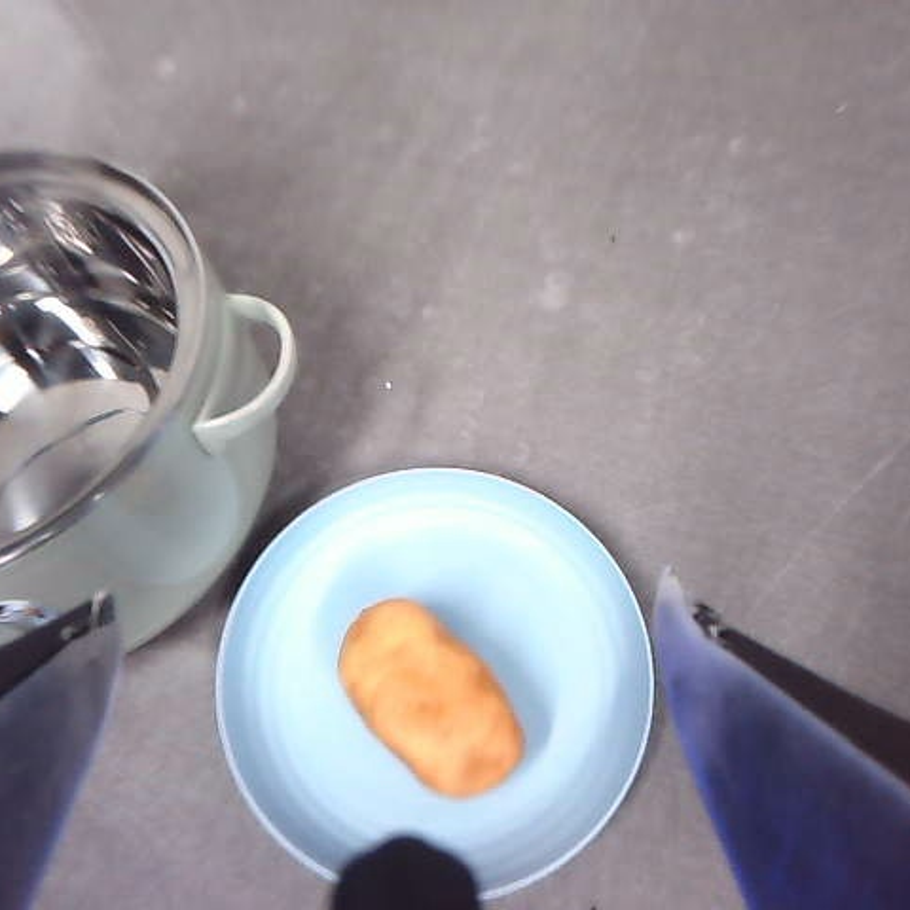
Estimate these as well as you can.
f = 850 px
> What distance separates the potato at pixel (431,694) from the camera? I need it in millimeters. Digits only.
354
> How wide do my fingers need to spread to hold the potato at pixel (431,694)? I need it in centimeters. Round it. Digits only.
5
